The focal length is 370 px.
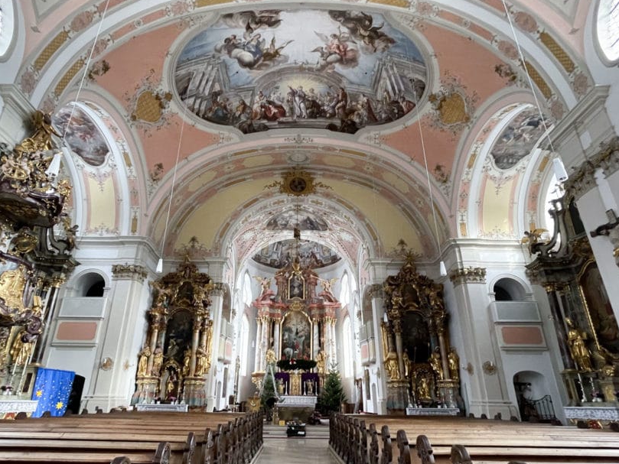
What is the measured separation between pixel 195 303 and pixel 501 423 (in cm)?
1019

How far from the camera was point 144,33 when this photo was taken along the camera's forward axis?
359 inches

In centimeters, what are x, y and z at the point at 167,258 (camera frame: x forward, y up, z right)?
(1461, -105, -553)

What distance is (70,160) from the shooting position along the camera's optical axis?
11.9 meters

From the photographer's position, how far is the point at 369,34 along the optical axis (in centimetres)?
991

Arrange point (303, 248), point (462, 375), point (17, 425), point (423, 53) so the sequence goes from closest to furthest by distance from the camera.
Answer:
point (17, 425) < point (423, 53) < point (462, 375) < point (303, 248)

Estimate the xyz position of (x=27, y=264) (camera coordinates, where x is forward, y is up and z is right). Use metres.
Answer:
(6.21, -0.54, -4.67)

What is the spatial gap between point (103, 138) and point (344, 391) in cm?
1878

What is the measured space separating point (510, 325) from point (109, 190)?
44.3ft

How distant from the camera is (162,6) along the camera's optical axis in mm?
8164

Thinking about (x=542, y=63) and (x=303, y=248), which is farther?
(x=303, y=248)

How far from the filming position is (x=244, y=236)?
1906 centimetres

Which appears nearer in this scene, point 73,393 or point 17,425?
point 17,425

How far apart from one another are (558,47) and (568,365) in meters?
7.67

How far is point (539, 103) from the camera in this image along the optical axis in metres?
8.11

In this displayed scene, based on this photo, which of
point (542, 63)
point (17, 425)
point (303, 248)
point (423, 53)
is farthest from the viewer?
point (303, 248)

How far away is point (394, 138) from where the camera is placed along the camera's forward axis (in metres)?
12.7

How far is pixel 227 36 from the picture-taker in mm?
9972

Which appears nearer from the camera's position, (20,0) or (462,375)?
(20,0)

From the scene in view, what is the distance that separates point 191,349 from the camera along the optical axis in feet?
43.4

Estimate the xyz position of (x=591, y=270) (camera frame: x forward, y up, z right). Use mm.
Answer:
(9329, -957, 7012)

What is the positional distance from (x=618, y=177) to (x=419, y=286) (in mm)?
8287

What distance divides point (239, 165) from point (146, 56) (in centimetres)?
543
